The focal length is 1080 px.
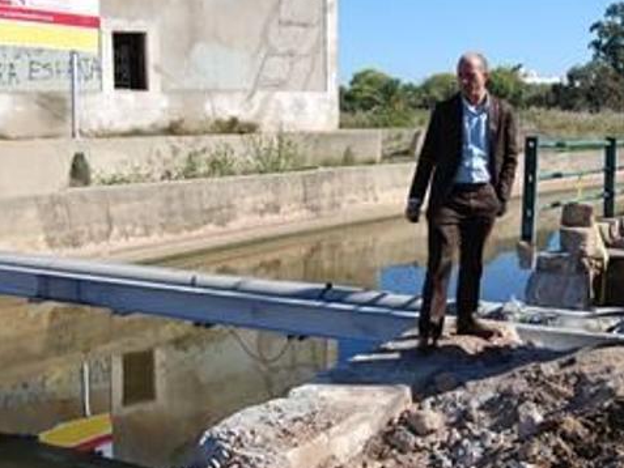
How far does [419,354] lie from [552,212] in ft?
65.8

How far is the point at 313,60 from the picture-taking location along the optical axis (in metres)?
26.0

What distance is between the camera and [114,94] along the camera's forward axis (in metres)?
22.4

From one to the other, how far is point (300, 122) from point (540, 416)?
21.3 metres

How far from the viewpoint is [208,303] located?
887 centimetres

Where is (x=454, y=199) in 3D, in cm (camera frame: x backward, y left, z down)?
(-603, -80, -20)

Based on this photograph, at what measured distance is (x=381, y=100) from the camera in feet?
167

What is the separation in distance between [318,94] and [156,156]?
22.8 feet

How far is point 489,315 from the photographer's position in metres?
7.14

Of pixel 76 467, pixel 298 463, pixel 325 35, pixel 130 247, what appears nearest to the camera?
pixel 298 463

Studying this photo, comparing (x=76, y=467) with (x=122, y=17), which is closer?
(x=76, y=467)

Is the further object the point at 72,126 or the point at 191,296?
the point at 72,126

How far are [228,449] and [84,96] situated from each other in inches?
711

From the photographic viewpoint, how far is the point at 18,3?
63.5 feet

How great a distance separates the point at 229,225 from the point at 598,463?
14679 mm

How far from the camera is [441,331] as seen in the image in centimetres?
622

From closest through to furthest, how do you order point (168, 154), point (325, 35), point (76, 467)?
1. point (76, 467)
2. point (168, 154)
3. point (325, 35)

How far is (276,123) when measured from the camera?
25336mm

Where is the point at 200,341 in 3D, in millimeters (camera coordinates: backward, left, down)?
(-12624, 1280, 1250)

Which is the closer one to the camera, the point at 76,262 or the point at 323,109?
the point at 76,262

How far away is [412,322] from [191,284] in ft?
8.41

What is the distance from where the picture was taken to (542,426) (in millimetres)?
4684

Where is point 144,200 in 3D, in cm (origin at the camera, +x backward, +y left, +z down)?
(-1694, 258, -52)
